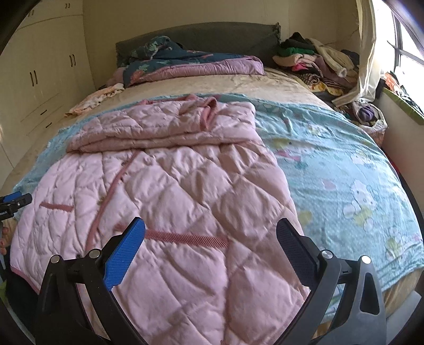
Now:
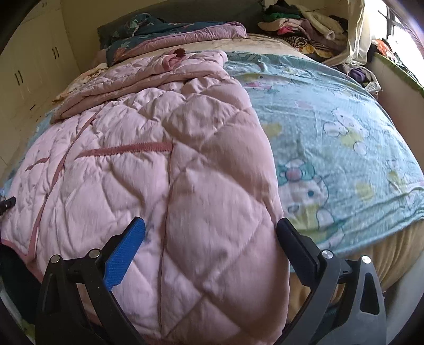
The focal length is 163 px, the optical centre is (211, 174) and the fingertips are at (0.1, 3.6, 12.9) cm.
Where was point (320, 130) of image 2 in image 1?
[340, 214]
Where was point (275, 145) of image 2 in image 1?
[305, 233]
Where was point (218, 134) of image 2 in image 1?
[269, 236]
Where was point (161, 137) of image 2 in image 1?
[215, 230]
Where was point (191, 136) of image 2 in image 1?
[246, 236]
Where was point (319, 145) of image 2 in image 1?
[338, 230]
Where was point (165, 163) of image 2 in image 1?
[224, 259]
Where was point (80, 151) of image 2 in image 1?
[119, 221]
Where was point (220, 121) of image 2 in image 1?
[269, 221]
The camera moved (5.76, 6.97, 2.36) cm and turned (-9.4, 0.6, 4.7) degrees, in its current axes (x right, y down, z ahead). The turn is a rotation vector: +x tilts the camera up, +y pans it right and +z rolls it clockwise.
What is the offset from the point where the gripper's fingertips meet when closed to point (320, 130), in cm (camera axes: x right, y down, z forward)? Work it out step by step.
Match in image 1: (340, 214)
Lens distortion: too large to triangulate
Depth by eye ≈ 17.3 cm
Right of the camera ≈ 14.3 cm
Down from the camera ≈ -5.7 cm
Offset = (right, down, depth) - fingertips = (14.3, -5.7, 17.3) - (0.1, 3.6, 12.9) = (14.2, -9.3, 4.4) cm
Between the fingers? no
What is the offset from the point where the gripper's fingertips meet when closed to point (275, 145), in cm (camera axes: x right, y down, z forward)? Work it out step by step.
Match in image 1: (305, 233)
Lens distortion: too large to triangulate
Depth by eye ≈ 16.8 cm
Right of the camera ≈ 7.1 cm
Down from the camera ≈ -3.2 cm
Offset = (right, down, depth) - fingertips = (7.1, -3.2, 16.8) - (0.1, 3.6, 12.9) = (7.0, -6.8, 3.9) cm
Between the fingers? no
